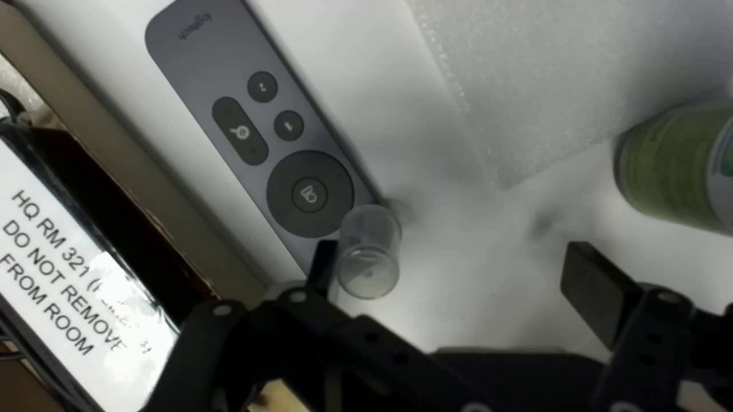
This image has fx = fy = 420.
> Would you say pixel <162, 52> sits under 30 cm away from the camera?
yes
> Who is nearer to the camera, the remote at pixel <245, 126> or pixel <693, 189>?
pixel <693, 189>
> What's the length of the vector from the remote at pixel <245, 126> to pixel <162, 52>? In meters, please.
0.047 m
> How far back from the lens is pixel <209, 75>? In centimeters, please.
17.9 cm
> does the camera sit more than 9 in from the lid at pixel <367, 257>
no
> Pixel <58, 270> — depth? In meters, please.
0.146 m
